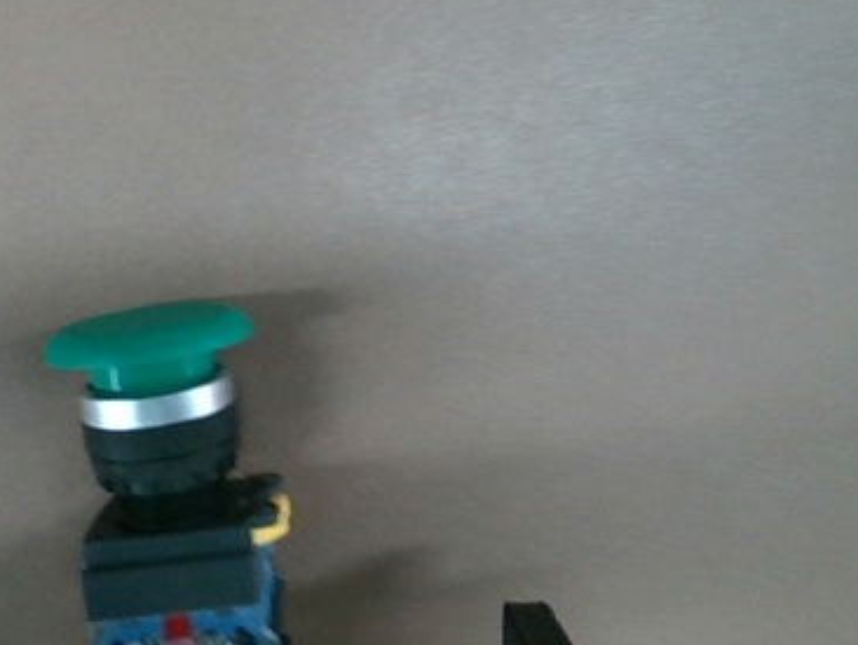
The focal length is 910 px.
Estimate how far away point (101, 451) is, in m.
0.17
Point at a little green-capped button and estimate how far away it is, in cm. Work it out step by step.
Position in the image: (158, 348)
Edges: (56, 368), (252, 332)
Span in the image = sqrt((252 - 56)^2 + (368 - 332)^2) = 199 px
Physical span ≈ 3.7 cm
Distance = focal length * physical span / span in the image = 910 * 3.7 / 199 = 16.9 cm
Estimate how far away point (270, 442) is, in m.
0.19
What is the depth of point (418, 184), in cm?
18.8
